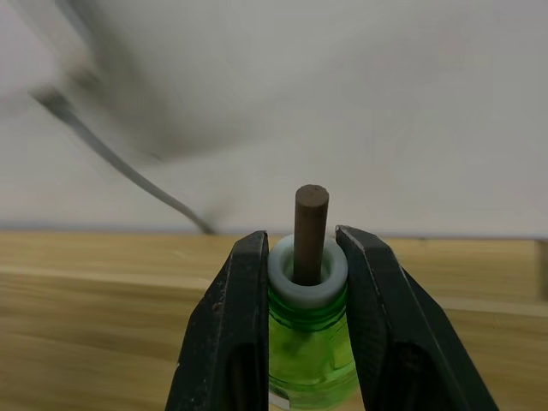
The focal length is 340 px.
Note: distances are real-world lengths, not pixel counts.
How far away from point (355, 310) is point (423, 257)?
0.598 feet

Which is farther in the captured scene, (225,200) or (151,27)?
(225,200)

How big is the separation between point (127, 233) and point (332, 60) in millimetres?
282

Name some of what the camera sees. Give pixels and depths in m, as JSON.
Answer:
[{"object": "green bottle", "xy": [310, 343], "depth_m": 0.088}]

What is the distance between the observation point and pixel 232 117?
213mm

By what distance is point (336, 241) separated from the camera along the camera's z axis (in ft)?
0.310

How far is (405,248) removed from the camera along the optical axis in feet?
0.800

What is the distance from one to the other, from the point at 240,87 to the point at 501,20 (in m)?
0.128

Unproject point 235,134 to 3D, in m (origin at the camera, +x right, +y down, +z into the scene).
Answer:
(-0.025, -0.047, 0.225)

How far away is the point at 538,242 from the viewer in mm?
218

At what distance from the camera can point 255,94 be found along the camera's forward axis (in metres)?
0.195

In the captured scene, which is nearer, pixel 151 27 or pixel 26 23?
pixel 26 23

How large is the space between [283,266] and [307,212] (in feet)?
0.067

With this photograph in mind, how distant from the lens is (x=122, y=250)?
0.339 m

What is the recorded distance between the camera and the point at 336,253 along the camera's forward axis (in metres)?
0.085

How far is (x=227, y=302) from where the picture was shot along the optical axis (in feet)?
0.217

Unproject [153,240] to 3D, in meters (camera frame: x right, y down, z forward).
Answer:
(-0.118, 0.035, 0.331)

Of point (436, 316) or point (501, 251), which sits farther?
point (501, 251)
